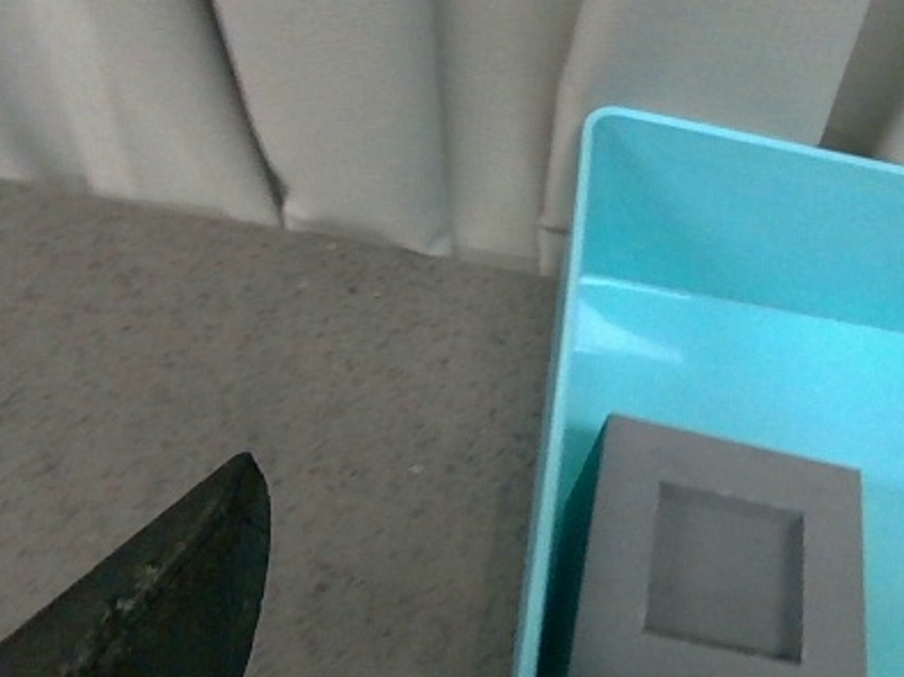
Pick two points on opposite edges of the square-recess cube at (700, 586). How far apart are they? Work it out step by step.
Real size ≈ 8.9 cm
Endpoints: (582, 569), (864, 611)
Size in the image = √((864 - 582)² + (611 - 569)²) = 285 px
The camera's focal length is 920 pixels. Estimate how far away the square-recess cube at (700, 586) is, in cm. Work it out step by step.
Distance from the camera = focal length · real size / size in the image = 920 · 8.9 / 285 = 28.7 cm
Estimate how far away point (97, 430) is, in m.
0.362
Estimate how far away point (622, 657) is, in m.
0.261
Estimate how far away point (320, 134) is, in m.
0.348
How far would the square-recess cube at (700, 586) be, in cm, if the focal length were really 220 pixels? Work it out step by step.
Distance from the camera = focal length · real size / size in the image = 220 · 8.9 / 285 = 6.9 cm
